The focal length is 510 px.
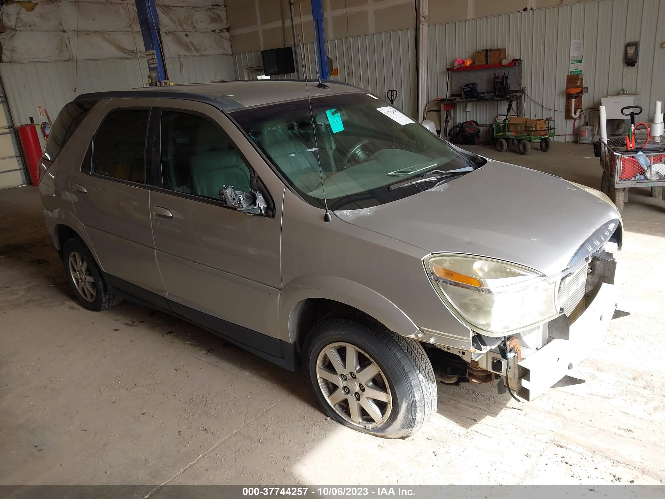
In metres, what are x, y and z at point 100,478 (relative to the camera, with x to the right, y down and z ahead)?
(-1.11, 1.09, 2.42)

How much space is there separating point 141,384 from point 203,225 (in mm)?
1175

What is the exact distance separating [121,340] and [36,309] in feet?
3.94

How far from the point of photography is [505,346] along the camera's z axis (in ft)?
6.73

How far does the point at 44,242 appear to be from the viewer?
6.39 metres

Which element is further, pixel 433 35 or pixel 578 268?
pixel 433 35

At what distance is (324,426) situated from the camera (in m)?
2.62

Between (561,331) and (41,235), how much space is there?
22.0ft

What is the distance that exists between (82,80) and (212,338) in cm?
1115

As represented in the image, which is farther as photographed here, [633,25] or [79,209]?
[633,25]

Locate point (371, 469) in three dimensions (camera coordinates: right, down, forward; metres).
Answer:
(0.18, 1.01, 2.32)

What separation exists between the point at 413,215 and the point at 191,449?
1610 millimetres

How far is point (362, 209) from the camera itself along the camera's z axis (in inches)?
91.4

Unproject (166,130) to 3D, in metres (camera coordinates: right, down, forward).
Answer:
(-0.96, -0.69, 2.93)

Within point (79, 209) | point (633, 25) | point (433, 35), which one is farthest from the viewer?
point (433, 35)

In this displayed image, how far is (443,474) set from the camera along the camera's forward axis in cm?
226

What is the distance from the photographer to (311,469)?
2.35 m

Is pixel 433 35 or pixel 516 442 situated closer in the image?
pixel 516 442

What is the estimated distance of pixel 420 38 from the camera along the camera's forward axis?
12.0m

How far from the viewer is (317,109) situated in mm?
2877

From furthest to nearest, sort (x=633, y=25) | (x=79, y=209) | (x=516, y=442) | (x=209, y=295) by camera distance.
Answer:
(x=633, y=25)
(x=79, y=209)
(x=209, y=295)
(x=516, y=442)

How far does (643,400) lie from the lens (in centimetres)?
262

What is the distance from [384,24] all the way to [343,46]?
1.41 m
